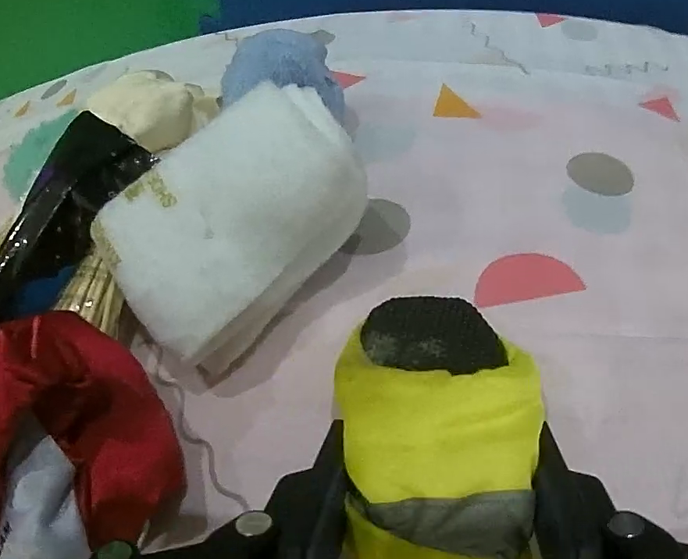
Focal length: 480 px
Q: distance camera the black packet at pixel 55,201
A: 142 millimeters
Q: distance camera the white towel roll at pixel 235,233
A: 136 millimeters
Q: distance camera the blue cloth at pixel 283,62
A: 189 millimeters
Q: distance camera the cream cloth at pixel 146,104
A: 188 millimeters
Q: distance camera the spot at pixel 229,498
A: 126 millimeters
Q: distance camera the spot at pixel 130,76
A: 206 millimeters
